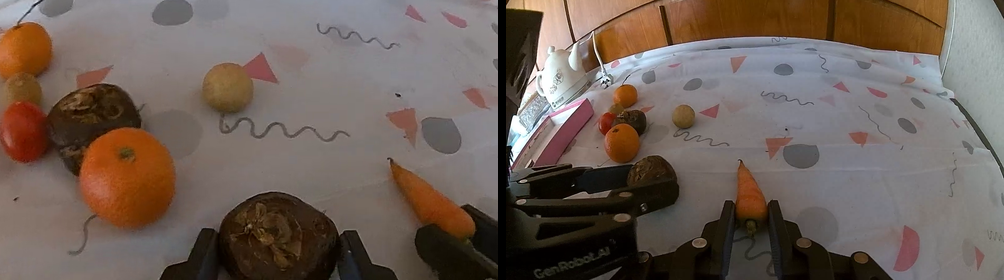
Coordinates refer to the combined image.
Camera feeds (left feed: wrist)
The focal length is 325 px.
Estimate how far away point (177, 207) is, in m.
0.130
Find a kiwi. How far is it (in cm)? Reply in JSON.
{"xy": [23, 88], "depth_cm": 12.8}
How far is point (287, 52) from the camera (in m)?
0.204
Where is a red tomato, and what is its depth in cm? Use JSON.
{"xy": [23, 131], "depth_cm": 11.5}
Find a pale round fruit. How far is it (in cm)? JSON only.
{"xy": [228, 87], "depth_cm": 15.6}
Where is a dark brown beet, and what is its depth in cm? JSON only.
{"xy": [280, 245], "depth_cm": 10.6}
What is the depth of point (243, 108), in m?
0.169
